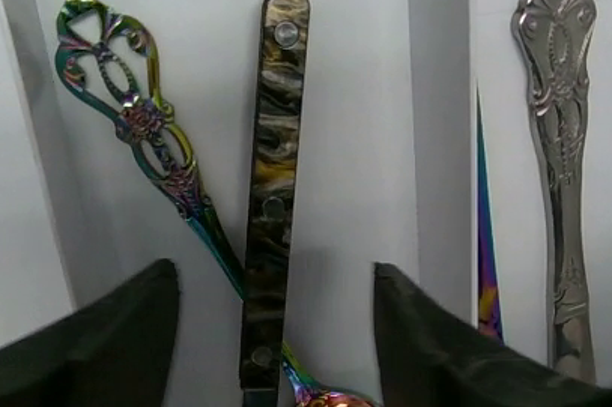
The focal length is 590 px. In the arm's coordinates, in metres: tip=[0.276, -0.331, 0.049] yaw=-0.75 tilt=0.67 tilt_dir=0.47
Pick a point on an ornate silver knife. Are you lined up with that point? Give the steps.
Ornate silver knife: at (555, 14)
Going straight down, the gripper lands at: (260, 252)
Gap right in the image ≈ 0.094 m
Gap up in the image ≈ 0.065 m
Image right, in the arm's axes = (cos(yaw), sin(yaw)) = (cos(-0.75), sin(-0.75)) = (0.732, -0.682)
Image up, in the arm's axes = (-sin(yaw), cos(yaw)) = (0.682, 0.732)
Move = gap right × image right + gap up × image up = 0.094 × (0.732, -0.682) + 0.065 × (0.682, 0.732) = (0.113, -0.017) m
Goal = tip + move = (0.276, -0.331) + (0.113, -0.017) = (0.389, -0.348) m
Distance to move = √(0.113² + (-0.017)²) = 0.114 m
Lined up (within 0.02 m)? 0.114 ≥ 0.02, so no
